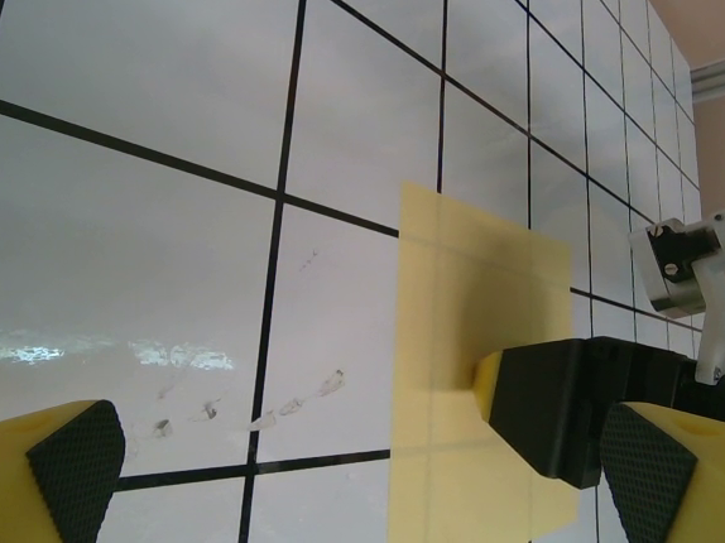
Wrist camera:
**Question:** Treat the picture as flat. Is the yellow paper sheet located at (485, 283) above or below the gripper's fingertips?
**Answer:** Above.

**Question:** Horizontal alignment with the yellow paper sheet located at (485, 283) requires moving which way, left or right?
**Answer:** Right.

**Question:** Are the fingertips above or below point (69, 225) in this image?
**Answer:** Below.

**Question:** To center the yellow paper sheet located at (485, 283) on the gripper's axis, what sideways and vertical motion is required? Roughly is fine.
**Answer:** Right: 3 inches, then down: 3 inches.

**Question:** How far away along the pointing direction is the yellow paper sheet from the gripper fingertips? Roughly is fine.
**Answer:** Roughly 7 inches.

